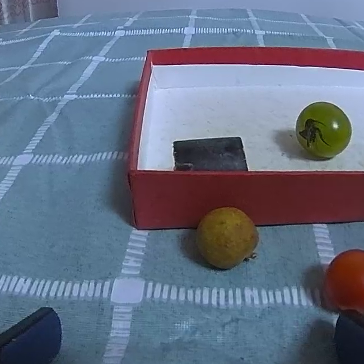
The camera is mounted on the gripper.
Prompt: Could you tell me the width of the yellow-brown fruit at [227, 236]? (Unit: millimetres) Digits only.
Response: 26

